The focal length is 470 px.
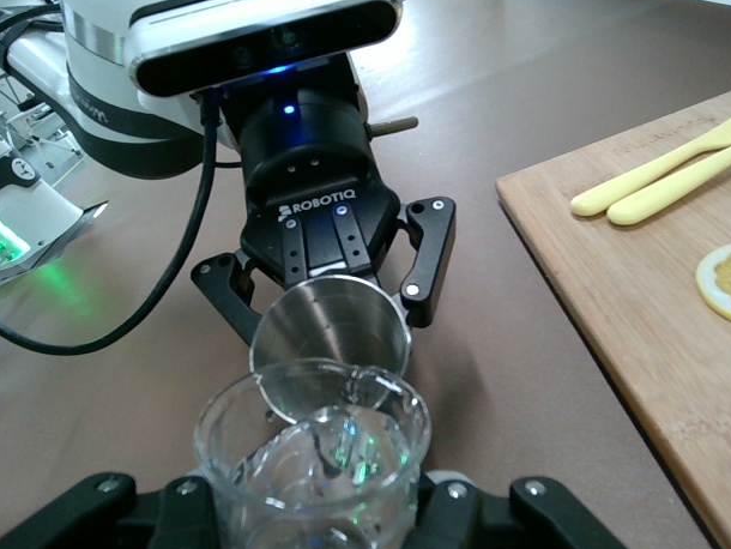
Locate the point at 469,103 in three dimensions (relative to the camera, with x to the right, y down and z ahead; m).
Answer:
(0.125, -0.206, 0.561)

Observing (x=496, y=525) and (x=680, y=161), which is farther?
(x=680, y=161)

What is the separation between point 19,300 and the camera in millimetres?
652

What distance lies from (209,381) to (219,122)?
0.644 feet

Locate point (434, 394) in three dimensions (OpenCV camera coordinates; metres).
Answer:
(0.039, 0.069, 0.265)

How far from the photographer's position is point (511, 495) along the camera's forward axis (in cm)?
10.6

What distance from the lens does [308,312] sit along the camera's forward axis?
195 millimetres

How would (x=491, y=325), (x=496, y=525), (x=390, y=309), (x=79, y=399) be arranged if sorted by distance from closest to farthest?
(x=496, y=525)
(x=390, y=309)
(x=491, y=325)
(x=79, y=399)

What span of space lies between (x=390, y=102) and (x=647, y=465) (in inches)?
23.21

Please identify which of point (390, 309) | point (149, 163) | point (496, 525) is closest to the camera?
point (496, 525)

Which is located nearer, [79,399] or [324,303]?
[324,303]

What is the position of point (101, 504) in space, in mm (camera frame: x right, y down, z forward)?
(-56, 49, 97)

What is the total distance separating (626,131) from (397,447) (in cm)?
37.5

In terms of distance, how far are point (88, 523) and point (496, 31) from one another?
2.687ft

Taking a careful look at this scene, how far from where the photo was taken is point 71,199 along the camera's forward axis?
3.305ft

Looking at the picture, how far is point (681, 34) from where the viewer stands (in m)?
0.485

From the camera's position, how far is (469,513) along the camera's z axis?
0.335 ft

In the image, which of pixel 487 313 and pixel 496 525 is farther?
pixel 487 313

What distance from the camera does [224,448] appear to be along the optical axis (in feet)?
0.400

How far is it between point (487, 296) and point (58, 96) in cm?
32.0

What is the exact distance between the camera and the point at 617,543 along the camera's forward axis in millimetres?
90

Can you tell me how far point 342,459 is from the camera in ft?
0.416

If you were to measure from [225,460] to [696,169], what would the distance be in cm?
30.7
